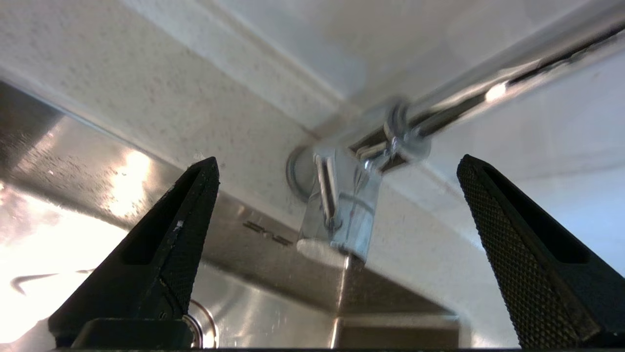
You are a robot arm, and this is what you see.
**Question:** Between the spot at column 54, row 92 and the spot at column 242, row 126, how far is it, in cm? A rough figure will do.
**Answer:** 13 cm

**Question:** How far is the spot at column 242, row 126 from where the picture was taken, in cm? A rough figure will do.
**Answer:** 28 cm

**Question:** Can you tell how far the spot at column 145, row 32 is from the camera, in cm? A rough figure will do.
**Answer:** 25 cm

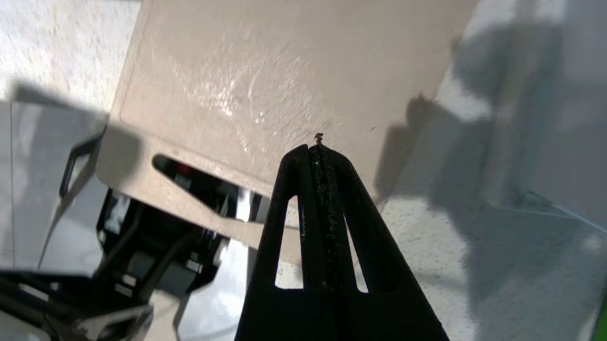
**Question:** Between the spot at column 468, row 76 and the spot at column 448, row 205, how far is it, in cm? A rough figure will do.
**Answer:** 11 cm

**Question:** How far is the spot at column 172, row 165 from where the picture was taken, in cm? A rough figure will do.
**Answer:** 39 cm

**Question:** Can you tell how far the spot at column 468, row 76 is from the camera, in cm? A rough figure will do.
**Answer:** 36 cm

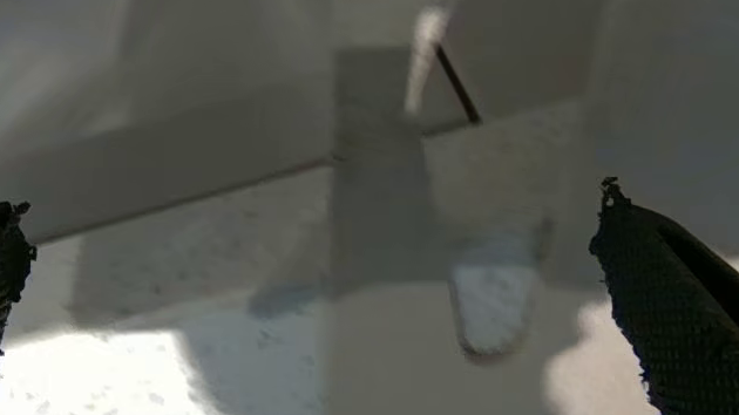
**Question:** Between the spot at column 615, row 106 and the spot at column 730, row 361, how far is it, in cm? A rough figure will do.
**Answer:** 8 cm

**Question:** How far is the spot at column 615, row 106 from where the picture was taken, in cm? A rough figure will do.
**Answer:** 17 cm

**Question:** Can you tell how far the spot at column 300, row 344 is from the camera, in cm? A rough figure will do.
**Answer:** 18 cm

